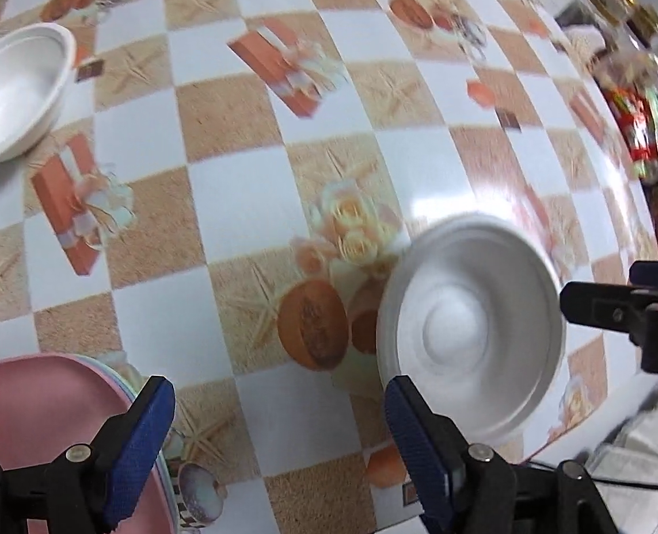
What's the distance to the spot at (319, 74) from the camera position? The camera is 9.1 in from the spot at (319, 74).
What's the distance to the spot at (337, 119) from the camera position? The camera is 8.9 in from the spot at (337, 119).
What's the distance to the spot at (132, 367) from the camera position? The camera is 6.9 in from the spot at (132, 367).
